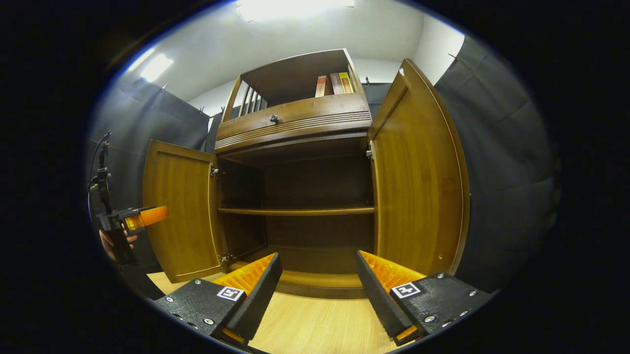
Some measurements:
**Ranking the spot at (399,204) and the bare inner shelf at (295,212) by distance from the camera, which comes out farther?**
That would be the bare inner shelf at (295,212).

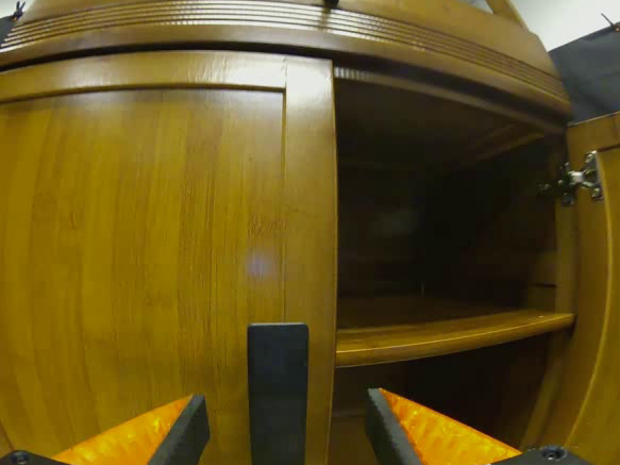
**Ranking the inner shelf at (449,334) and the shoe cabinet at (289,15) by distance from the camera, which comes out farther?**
That would be the inner shelf.

